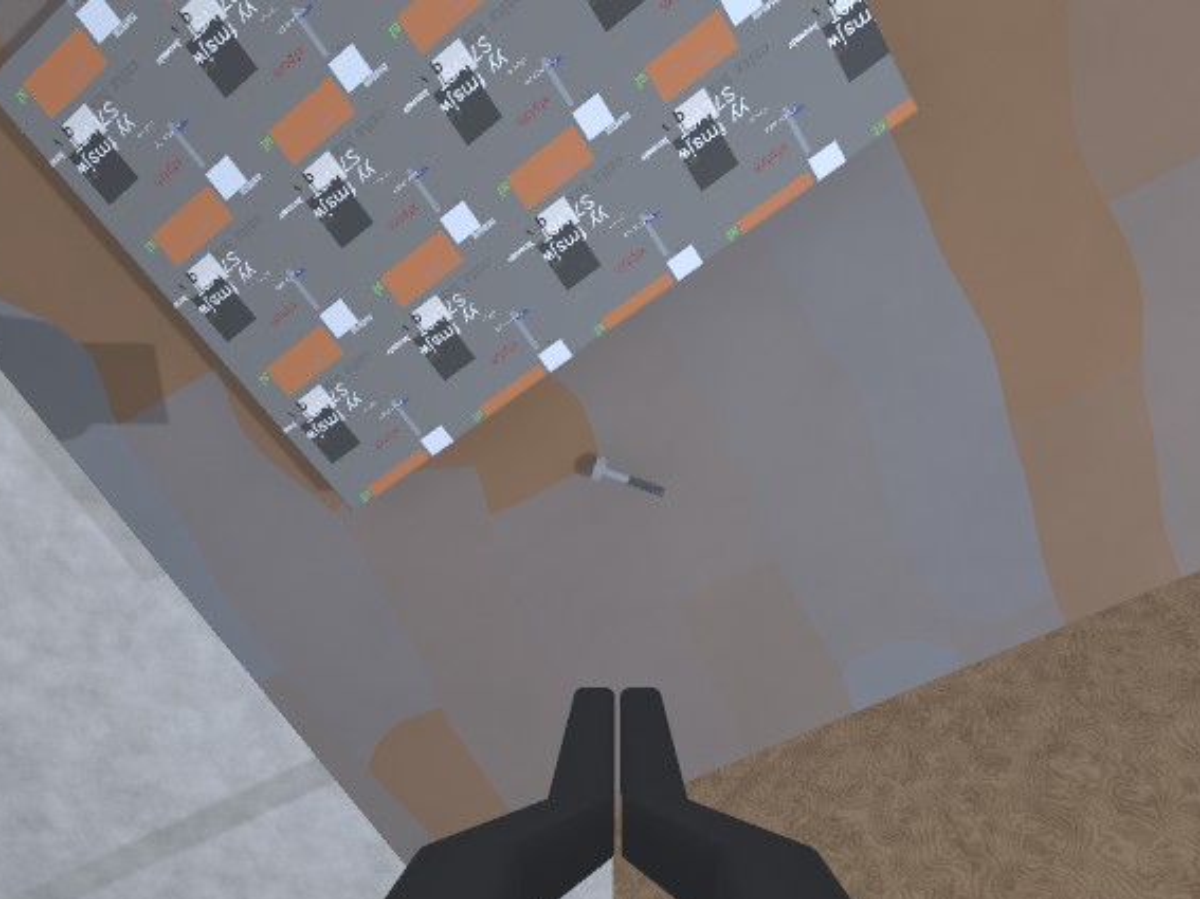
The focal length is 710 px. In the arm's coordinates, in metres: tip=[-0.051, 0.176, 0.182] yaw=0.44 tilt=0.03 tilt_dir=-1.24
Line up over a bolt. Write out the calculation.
Bolt: pixel (623, 476)
Spot straight below the gripper: (619, 425)
Error right in the image ≈ 0.002 m
Error up in the image ≈ -0.020 m
Image right, in the arm's axes = (cos(yaw), sin(yaw)) = (cos(0.44), sin(0.44)) = (0.905, 0.426)
Image up, in the arm's axes = (-sin(yaw), cos(yaw)) = (-0.426, 0.905)
Move = error right × image right + error up × image up = 0.002 × (0.905, 0.426) + (-0.020) × (-0.426, 0.905) = (0.010, -0.017) m
New position = tip + move = (-0.051, 0.176) + (0.010, -0.017) = (-0.041, 0.159) m
Distance to move = √(0.010² + (-0.017)²) = 0.01972 m
Lined up to begin with (within 0.02 m)? 0.01972 < 0.02, so yes
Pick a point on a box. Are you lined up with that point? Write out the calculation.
Box: pixel (434, 178)
Spot straight below the gripper: (619, 425)
Error right in the image ≈ -0.058 m
Error up in the image ≈ 0.086 m
Image right, in the arm's axes = (cos(yaw), sin(yaw)) = (cos(0.44), sin(0.44)) = (0.905, 0.426)
Image up, in the arm's axes = (-sin(yaw), cos(yaw)) = (-0.426, 0.905)
Move = error right × image right + error up × image up = -0.058 × (0.905, 0.426) + 0.086 × (-0.426, 0.905) = (-0.089, 0.053) m
New position = tip + move = (-0.051, 0.176) + (-0.089, 0.053) = (-0.140, 0.229) m
Distance to move = √((-0.089)² + 0.053²) = 0.104 m
Lined up (within 0.02 m)? 0.104 ≥ 0.02, so no
